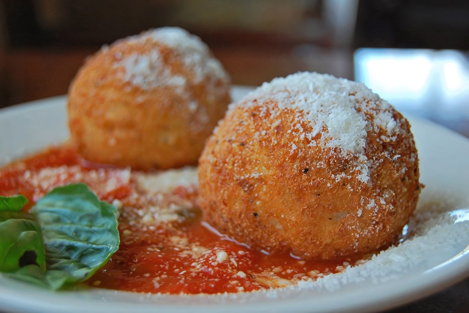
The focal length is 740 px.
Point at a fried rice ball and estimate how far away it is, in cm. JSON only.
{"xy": [311, 168], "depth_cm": 20.5}
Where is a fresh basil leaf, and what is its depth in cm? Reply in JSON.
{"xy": [77, 231], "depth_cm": 20.9}
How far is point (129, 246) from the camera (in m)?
0.22
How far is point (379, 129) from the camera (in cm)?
21.0
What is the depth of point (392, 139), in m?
0.21
